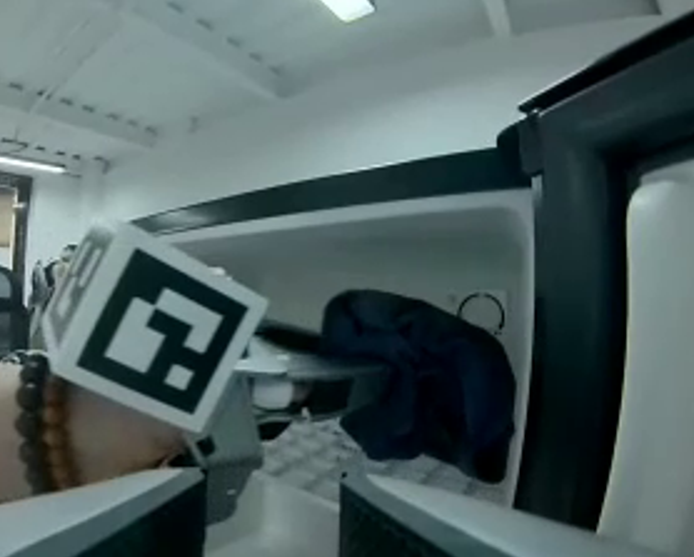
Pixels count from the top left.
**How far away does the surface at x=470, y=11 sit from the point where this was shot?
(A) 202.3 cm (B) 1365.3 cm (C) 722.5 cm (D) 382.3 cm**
(A)

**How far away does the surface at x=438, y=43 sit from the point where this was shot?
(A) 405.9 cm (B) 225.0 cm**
(B)

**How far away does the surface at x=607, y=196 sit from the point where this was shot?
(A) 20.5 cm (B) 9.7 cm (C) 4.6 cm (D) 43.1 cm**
(B)

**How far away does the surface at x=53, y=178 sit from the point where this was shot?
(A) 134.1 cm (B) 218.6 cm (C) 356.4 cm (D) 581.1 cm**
(C)

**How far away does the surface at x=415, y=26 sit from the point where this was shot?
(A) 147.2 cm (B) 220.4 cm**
(B)

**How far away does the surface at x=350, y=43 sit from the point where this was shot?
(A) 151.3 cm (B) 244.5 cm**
(B)

